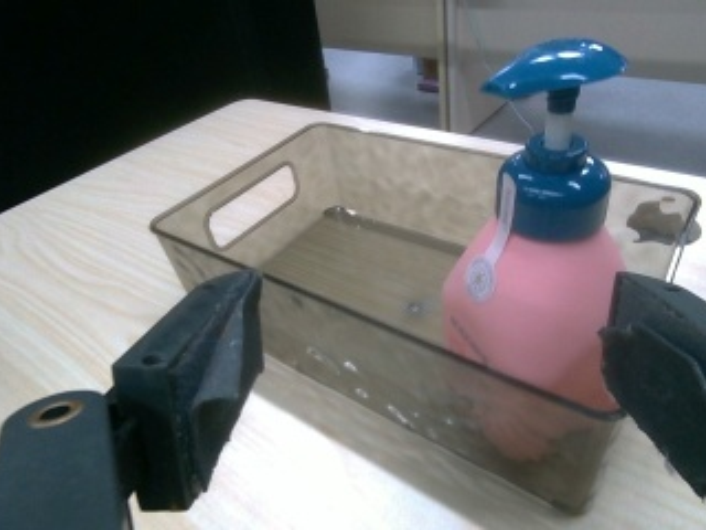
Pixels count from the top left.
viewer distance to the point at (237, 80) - 145.9 cm
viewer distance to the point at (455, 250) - 34.5 cm
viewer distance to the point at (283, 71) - 147.4 cm
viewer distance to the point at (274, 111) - 62.0 cm
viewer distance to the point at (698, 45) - 120.0 cm
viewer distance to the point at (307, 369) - 27.0 cm
